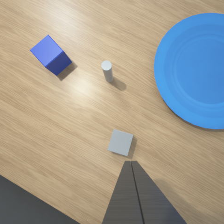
- What's the camera depth reading for the block near [120, 142] (centimetres)?
= 25.1
- Find the distance between the block near [120, 142] and the cylinder near [107, 71]. Use centimetres.
= 13.6
- Tell me how far it is between the plate near [212, 70] and the spot at pixel [38, 113]. Use centimetres.
= 39.4
- what depth is the plate near [212, 70] at
Use centimetres.
= 27.4
- Say the depth of the cylinder near [107, 71]. Use centimetres.
= 22.6
- the depth at the spot at pixel [95, 170] (centimetres)?
= 27.4
- How far into the scene is the spot at pixel [15, 179], counting from the camera (centimetres)?
= 28.1
- I want to know how far the spot at pixel [90, 170] is from the camera. Use centimetres.
= 27.4
